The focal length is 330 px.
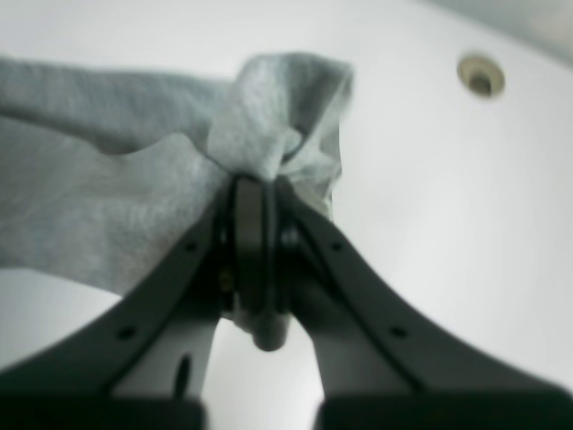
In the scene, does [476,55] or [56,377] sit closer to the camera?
[56,377]

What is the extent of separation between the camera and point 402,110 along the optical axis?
0.39m

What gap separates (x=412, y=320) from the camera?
63mm

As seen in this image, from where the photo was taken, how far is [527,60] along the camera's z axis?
45.9cm

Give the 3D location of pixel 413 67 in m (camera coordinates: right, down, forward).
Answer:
(0.154, -0.180, 0.410)

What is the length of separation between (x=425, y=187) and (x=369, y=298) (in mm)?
331

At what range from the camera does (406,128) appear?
1.254ft

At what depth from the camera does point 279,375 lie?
280 mm

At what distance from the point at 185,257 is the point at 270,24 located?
0.38 meters

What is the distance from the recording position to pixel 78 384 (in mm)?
44

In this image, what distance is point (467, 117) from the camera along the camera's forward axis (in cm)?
40.7

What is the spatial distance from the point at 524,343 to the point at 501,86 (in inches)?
12.18

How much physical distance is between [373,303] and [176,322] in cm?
3.9

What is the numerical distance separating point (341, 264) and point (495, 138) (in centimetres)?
42.1

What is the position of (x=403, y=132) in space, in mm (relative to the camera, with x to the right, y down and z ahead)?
(132, -94, 380)

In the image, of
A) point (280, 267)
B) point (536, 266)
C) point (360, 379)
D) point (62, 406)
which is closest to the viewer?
point (62, 406)

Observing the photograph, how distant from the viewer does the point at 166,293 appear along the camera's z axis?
6.7cm

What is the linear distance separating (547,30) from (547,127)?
14.3 centimetres

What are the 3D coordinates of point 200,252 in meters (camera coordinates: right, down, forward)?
(-0.022, 0.009, 0.081)

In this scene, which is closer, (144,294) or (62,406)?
(62,406)

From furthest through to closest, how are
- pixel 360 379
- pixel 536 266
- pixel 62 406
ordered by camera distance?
1. pixel 536 266
2. pixel 360 379
3. pixel 62 406

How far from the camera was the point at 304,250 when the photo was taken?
3.42 inches

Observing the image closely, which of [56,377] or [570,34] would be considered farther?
[570,34]
